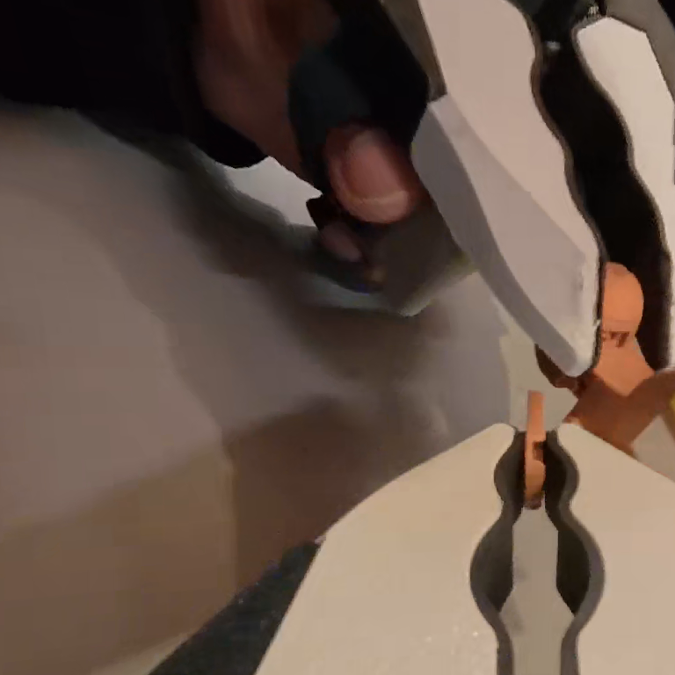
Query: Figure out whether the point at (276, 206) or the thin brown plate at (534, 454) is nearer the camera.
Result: thin brown plate at (534, 454)
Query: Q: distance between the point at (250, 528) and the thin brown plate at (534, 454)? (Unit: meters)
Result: 0.102
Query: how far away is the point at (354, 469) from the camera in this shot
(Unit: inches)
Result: 8.4
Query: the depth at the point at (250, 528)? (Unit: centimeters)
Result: 19.6
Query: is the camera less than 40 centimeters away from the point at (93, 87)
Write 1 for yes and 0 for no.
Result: 1
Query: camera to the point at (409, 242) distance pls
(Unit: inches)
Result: 7.0
